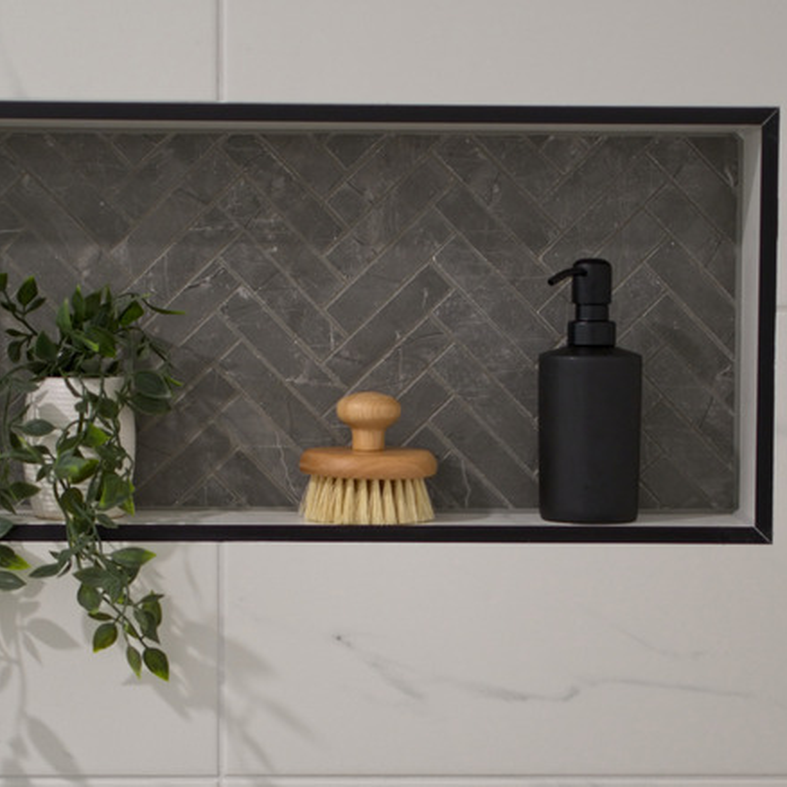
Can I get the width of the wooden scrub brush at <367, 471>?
9.1 cm
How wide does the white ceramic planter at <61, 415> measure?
7.6 cm
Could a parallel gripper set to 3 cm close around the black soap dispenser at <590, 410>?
no
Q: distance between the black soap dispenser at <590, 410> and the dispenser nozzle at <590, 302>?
7.5 cm
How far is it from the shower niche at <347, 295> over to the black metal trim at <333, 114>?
15.1 cm
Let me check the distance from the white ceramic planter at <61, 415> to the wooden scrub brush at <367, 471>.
21.0 cm
